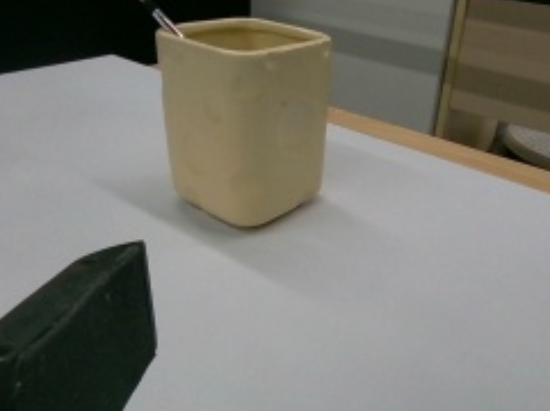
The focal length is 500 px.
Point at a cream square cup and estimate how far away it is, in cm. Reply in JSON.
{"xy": [247, 65], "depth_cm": 24.9}
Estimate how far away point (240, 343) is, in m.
0.228
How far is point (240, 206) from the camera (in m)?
0.292
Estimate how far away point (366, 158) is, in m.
0.413
